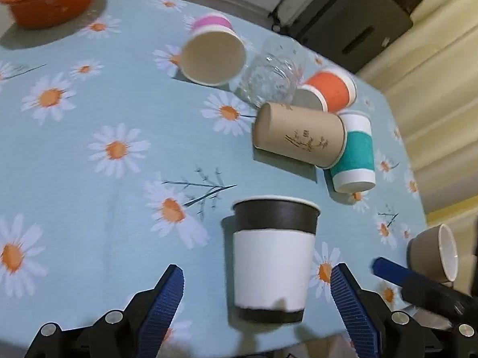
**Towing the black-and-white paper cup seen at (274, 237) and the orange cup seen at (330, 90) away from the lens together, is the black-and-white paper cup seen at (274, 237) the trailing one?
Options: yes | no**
yes

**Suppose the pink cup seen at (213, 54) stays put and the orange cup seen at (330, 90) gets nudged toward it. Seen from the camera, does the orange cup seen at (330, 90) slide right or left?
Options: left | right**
left

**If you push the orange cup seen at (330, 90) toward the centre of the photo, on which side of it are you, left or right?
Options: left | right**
right

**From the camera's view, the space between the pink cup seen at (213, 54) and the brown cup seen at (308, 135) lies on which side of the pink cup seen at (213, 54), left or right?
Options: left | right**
right

